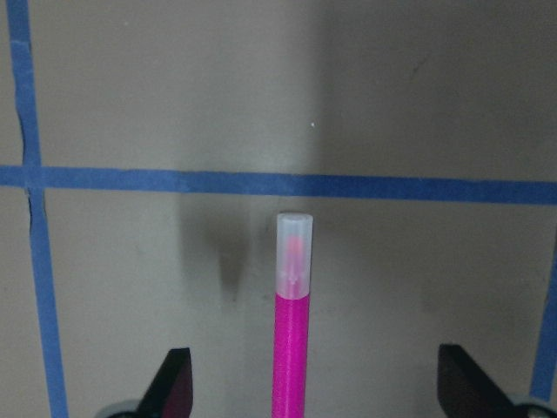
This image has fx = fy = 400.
Please report the distance between the lens and point (545, 374). Answer in mm. No need to be exact.
Approx. 189 millimetres
What's the depth to point (315, 131) in mm? No need to be exact.
Approx. 173 millimetres
Measure point (57, 240) to point (383, 361), straight line. Answer in mm. No need to be exact.
Approx. 165 millimetres
